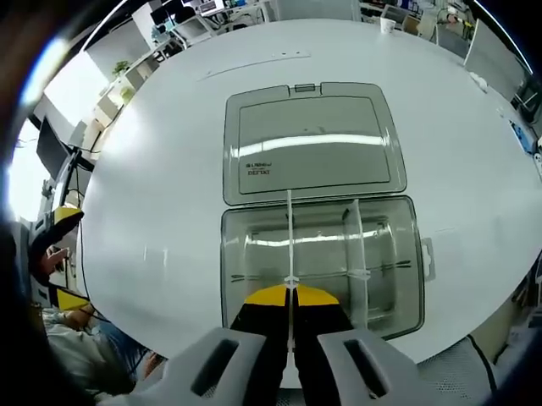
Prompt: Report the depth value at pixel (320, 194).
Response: 14.4 centimetres.

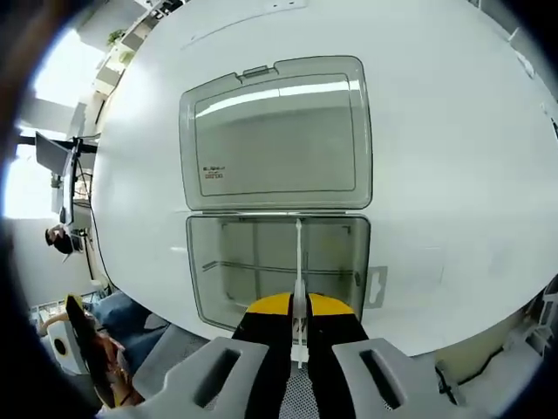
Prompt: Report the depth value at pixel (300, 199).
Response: 13.8 centimetres.

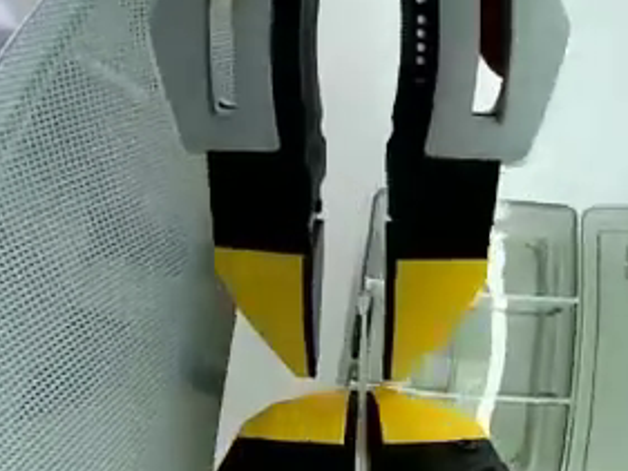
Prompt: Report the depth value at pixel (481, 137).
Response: 8.8 centimetres.

